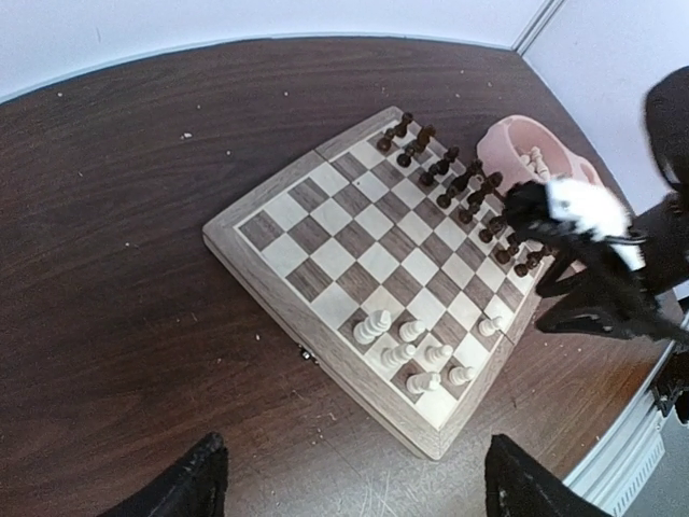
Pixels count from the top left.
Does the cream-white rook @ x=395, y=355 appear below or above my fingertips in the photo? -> above
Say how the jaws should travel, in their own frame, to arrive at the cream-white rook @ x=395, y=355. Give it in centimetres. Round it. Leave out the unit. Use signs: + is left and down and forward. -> [-3, 9, 16]
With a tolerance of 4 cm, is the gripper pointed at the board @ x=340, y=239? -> yes
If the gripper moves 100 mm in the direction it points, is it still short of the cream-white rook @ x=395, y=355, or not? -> yes
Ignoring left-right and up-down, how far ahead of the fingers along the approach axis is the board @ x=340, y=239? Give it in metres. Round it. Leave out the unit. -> 0.25
